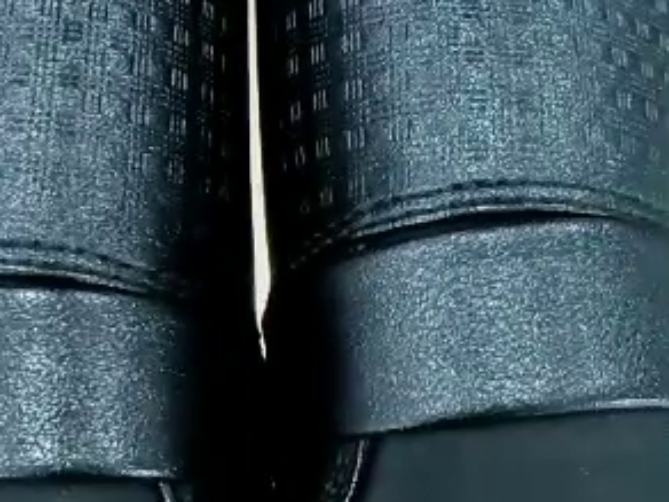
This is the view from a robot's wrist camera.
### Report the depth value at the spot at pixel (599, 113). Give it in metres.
0.094

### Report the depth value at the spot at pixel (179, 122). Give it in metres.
0.097

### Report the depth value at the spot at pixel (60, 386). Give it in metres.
0.083

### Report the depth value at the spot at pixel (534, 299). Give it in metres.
0.088

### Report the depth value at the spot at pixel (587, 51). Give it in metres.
0.094

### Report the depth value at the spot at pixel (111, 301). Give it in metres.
0.088

